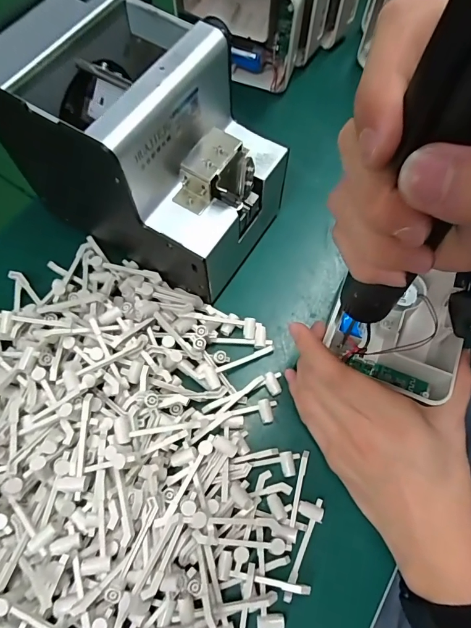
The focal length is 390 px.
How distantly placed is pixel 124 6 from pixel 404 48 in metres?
0.25

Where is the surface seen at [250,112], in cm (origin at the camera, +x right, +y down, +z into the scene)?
(1.9, -22.3, 45.4)

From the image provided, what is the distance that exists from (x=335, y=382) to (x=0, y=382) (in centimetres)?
24.0

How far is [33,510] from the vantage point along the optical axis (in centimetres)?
26.5

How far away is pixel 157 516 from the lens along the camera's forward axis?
0.842ft

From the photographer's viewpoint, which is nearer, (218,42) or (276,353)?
(218,42)

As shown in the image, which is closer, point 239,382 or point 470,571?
point 470,571

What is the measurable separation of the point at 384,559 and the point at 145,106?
1.131 feet

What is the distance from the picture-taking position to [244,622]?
0.25 metres

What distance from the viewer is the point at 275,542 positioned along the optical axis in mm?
260

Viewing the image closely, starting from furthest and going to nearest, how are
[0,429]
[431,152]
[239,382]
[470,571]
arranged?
1. [239,382]
2. [0,429]
3. [470,571]
4. [431,152]

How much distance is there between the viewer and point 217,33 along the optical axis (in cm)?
27.4

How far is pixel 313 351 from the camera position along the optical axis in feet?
0.85

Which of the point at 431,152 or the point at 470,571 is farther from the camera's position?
the point at 470,571

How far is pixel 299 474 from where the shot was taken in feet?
0.93

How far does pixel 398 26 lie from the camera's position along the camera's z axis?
12.8cm

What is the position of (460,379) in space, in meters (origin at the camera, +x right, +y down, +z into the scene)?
(0.163, 0.049, 0.268)

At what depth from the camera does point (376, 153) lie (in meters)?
0.13

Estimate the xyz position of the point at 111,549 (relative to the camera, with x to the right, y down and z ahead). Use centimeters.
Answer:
(-8.4, 16.3, 25.6)

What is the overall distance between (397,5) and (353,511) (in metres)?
0.29

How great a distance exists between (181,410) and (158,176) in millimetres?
178

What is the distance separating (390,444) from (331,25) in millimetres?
496

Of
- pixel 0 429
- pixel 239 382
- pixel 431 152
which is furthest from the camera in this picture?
pixel 239 382
